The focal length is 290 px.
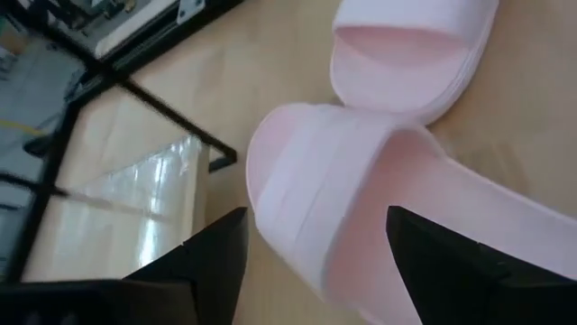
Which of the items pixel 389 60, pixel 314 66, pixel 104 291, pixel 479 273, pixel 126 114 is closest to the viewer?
pixel 104 291

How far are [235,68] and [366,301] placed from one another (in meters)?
0.27

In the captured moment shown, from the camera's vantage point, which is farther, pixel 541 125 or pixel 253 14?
pixel 253 14

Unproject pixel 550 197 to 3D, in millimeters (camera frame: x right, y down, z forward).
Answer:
(130, 16, 145)

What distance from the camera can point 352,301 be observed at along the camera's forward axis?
0.550 ft

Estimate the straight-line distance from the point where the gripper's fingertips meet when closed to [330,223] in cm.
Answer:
3.1

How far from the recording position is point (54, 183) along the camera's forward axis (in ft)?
1.51

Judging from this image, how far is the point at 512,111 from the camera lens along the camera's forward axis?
0.17 metres

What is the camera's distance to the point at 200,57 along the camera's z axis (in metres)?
0.38

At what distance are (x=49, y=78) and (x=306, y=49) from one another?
13.855ft

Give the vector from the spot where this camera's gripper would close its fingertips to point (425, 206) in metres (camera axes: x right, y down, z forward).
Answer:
(0.070, 0.005, 0.065)

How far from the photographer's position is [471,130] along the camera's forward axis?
0.18 m

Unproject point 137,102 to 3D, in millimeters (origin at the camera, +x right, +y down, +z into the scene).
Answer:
(-223, -92, 421)

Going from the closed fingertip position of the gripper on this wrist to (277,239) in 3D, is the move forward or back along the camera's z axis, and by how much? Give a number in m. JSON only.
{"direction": "forward", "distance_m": 0.045}

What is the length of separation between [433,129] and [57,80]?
406.3 cm

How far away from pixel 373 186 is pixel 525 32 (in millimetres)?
136

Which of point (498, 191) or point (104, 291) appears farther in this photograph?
point (498, 191)

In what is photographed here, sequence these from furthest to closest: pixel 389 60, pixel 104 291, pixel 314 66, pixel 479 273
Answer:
pixel 314 66 > pixel 389 60 > pixel 479 273 > pixel 104 291

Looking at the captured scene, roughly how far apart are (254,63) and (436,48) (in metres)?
0.18

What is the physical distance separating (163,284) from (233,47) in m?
0.34

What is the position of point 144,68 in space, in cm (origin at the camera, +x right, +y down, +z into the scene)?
(-23.0, -15.3, 45.6)

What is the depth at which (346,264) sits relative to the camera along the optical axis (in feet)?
0.58

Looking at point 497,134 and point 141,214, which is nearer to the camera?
point 497,134

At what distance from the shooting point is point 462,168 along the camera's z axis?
0.560 feet

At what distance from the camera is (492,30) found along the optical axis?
0.641 ft

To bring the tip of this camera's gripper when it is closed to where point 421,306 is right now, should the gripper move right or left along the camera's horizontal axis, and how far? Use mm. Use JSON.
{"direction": "right", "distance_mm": 27}

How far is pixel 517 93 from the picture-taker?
17.1 cm
